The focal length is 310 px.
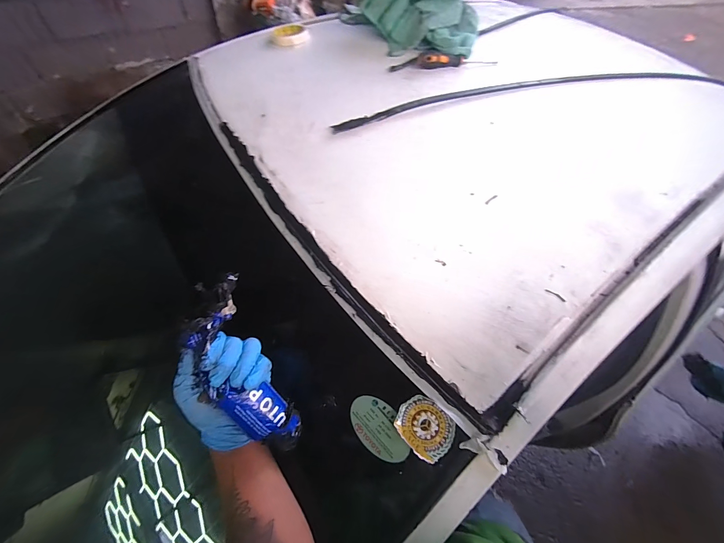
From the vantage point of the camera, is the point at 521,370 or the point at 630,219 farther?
the point at 630,219

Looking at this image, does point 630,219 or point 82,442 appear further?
point 82,442

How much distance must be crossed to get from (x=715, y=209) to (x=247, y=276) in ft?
2.705

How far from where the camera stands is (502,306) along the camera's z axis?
42.7 cm

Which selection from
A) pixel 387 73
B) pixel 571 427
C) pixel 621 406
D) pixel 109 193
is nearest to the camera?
pixel 387 73

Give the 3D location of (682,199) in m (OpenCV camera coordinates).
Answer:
(0.566, -0.128, 0.546)

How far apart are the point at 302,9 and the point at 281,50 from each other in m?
1.757

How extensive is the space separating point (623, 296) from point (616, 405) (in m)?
0.573

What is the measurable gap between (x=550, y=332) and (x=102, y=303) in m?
1.456

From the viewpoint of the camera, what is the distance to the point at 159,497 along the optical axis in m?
1.261

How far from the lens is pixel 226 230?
1.687ft

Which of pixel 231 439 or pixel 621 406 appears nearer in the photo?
pixel 231 439

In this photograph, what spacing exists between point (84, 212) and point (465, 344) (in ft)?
4.131

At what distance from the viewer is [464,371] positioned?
1.296 ft

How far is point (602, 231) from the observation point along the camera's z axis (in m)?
0.487

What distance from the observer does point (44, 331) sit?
95.8cm

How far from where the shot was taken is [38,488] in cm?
106.6

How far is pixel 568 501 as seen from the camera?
1473 mm

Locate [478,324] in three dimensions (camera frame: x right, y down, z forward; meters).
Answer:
(0.157, 0.071, 0.417)

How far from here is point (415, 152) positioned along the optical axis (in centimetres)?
54.9

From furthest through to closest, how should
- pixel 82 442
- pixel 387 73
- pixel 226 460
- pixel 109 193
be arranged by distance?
pixel 82 442, pixel 109 193, pixel 387 73, pixel 226 460

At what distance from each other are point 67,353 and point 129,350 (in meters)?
0.298

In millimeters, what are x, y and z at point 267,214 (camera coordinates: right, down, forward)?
(-158, -96, 518)
